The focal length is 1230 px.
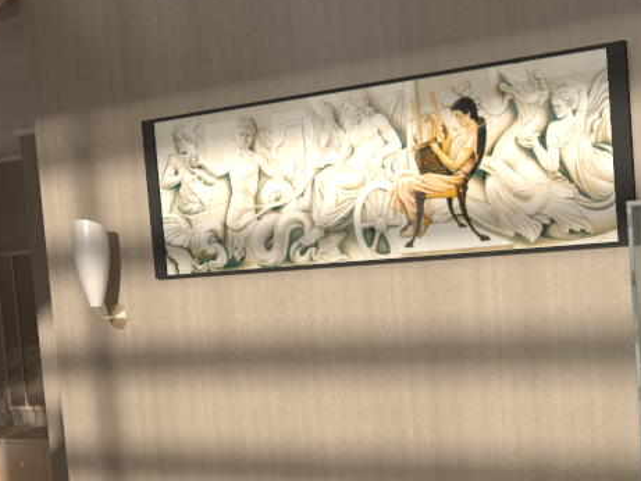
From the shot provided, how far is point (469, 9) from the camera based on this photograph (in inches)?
128

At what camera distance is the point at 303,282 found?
3555mm

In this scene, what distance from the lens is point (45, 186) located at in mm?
4104

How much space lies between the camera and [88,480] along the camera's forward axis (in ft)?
13.3

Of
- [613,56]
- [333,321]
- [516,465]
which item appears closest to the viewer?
[613,56]

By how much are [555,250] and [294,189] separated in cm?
80

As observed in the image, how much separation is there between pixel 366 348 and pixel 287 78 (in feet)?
2.63

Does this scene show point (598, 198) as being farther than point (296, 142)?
No

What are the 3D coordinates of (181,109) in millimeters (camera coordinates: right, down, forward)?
(-420, -394, 3772)

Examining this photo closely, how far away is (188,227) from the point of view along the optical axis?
3.76 m

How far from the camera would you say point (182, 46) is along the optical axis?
3.76 meters

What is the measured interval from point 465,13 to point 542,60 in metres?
0.26

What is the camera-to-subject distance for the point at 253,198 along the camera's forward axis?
3.62 meters

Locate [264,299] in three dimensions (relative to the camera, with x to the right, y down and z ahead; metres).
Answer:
(-0.16, 0.17, 3.63)

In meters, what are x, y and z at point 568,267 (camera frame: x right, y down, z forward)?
(0.62, 0.07, 3.11)

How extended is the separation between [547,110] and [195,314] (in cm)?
128

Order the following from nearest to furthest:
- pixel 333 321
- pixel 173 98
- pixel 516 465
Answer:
pixel 516 465 < pixel 333 321 < pixel 173 98

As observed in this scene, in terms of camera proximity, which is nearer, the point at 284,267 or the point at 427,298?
the point at 427,298

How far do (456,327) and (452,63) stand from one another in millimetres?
693

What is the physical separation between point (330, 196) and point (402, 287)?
1.09 feet

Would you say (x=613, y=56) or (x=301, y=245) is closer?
(x=613, y=56)

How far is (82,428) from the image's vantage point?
4061mm

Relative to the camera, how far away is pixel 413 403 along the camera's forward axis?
3.37 metres
